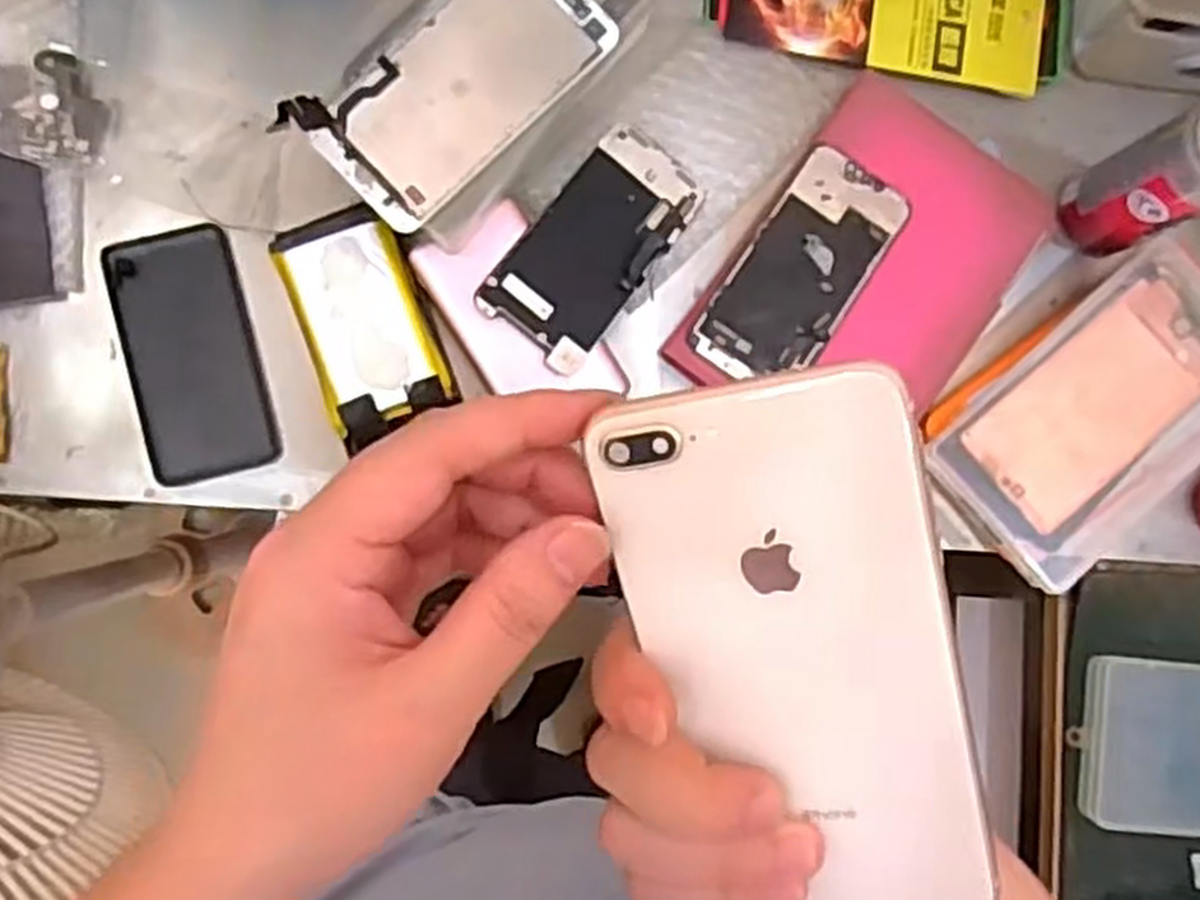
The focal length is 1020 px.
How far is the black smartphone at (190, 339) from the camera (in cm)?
55.8
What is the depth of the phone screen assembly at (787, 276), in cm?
57.0
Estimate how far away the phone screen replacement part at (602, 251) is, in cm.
55.7
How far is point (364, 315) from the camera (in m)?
0.53
